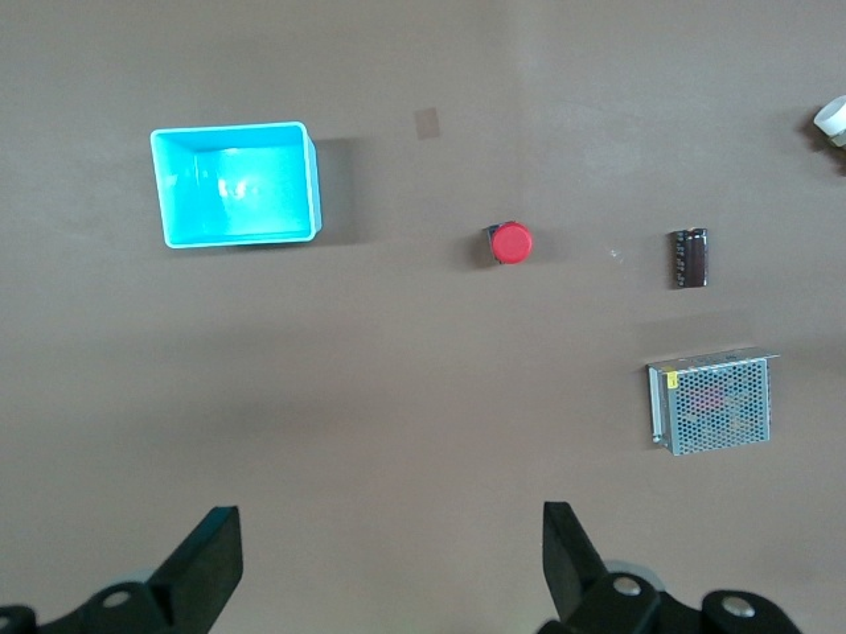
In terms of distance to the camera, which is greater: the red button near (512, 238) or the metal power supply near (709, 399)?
Probably the metal power supply.
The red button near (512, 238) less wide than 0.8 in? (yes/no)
no
